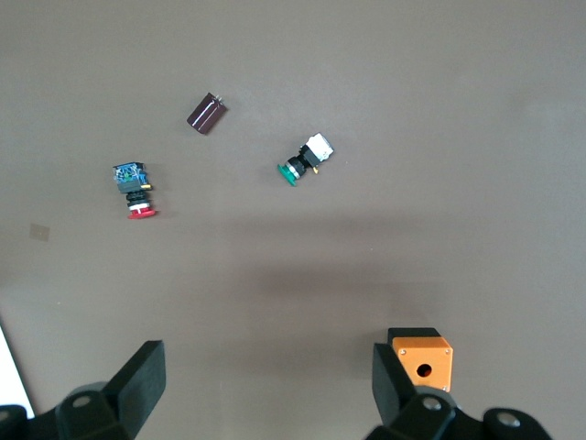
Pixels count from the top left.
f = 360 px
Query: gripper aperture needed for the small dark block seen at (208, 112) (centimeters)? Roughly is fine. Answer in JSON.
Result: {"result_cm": 3}
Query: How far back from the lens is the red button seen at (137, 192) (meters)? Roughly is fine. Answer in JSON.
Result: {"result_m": 0.51}
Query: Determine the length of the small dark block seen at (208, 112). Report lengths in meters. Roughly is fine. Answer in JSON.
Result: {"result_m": 0.05}
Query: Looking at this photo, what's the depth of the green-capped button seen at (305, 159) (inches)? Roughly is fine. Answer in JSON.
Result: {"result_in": 19}
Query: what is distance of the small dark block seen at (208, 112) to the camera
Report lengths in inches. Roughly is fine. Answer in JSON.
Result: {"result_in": 19}
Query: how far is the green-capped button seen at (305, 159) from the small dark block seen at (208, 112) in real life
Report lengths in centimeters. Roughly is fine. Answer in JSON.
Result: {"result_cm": 15}
